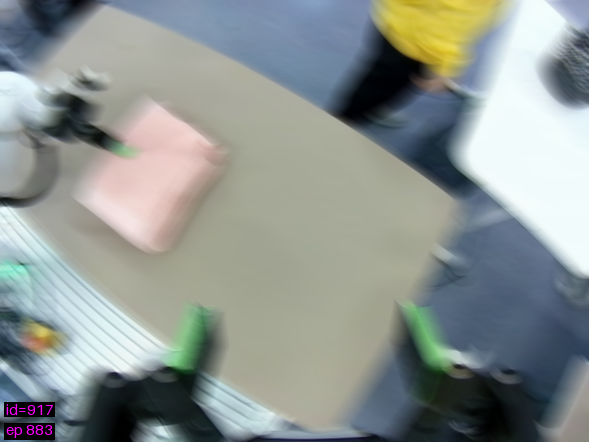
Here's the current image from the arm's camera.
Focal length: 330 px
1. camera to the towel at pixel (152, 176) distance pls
approximately 60.0 centimeters
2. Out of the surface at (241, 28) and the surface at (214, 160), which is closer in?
the surface at (214, 160)
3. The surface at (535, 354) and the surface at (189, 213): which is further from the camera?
the surface at (535, 354)
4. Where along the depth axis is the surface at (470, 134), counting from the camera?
approximately 74.9 centimeters
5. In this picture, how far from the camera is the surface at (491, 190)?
approximately 73.3 centimeters
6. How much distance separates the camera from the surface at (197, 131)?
approximately 62.5 centimeters
